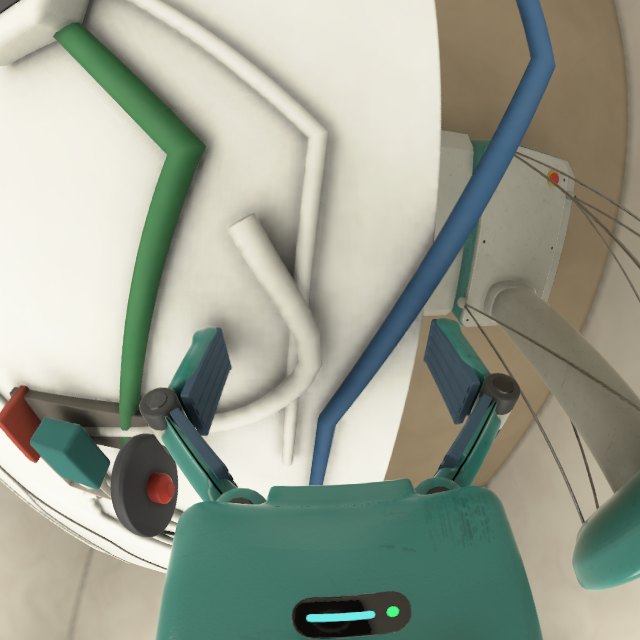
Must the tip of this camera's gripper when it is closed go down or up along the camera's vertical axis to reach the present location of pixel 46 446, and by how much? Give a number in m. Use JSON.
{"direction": "down", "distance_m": 0.078}

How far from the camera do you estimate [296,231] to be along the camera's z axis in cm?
11.6

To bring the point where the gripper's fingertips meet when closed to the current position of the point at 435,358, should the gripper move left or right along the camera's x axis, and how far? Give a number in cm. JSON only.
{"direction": "right", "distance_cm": 4.9}

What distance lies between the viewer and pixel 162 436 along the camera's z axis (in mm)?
86

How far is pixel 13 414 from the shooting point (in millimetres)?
145

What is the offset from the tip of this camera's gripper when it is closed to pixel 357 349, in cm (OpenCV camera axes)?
(1.6, 0.4, 1.3)

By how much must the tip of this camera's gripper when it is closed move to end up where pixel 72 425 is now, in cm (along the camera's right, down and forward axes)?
(-18.2, 6.5, 1.2)

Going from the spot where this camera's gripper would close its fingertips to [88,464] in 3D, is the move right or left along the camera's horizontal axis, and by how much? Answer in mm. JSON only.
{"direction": "left", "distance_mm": 173}

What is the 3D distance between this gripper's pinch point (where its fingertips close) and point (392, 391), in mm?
59

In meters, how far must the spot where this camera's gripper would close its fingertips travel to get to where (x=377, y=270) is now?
0.041

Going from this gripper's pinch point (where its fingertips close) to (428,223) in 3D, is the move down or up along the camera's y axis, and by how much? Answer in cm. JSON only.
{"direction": "up", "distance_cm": 5.2}

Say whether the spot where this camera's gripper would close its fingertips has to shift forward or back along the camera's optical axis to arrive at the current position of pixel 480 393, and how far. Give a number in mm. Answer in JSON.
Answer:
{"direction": "back", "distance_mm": 43}

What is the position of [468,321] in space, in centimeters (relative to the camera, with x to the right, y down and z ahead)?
(42.7, 0.4, 76.9)

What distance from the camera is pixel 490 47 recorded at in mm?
504

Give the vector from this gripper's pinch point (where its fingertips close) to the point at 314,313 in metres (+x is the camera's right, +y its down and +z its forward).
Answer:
(-0.006, -0.014, 0.001)

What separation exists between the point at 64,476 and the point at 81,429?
0.061m

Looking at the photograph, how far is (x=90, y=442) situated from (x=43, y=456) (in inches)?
1.91

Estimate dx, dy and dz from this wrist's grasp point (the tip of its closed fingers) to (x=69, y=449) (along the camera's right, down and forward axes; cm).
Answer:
(-17.4, 7.7, -0.3)

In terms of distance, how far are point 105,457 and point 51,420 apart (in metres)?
0.053

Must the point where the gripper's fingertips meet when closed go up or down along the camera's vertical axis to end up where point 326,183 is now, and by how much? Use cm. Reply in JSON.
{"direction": "up", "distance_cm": 6.4}
